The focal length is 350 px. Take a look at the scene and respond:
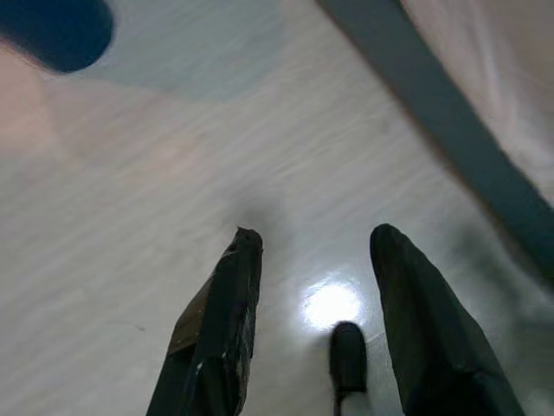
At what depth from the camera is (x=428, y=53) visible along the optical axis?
518 mm

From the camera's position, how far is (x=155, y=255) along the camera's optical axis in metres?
0.75

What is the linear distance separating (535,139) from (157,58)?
2.620ft

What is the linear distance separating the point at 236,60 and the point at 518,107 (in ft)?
2.01

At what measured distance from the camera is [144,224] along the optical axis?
0.77m

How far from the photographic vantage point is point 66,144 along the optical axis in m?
0.84

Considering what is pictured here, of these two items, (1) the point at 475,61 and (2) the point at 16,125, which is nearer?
(1) the point at 475,61

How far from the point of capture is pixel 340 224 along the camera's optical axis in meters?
0.71

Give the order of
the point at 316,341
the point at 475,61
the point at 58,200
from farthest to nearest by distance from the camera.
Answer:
the point at 58,200, the point at 316,341, the point at 475,61

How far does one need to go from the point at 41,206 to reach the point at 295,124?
0.61m

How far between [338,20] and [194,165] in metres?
0.45

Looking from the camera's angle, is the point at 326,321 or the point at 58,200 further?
the point at 58,200

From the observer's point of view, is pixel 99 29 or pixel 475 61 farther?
pixel 99 29

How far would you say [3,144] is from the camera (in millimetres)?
852

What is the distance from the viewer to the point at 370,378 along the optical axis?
63.3cm

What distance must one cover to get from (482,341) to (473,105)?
50.6cm

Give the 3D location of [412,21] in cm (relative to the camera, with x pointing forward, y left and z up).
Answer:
(50.1, -18.4, 26.2)

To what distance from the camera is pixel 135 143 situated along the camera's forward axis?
0.82 meters

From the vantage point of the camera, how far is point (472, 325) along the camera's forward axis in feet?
0.23

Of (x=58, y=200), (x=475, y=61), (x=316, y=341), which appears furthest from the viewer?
(x=58, y=200)

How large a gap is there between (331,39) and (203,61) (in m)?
0.31

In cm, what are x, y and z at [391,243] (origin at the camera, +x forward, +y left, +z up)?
(9.3, -2.9, -1.0)

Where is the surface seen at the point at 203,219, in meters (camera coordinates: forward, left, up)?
(0.752, 0.165, -0.027)
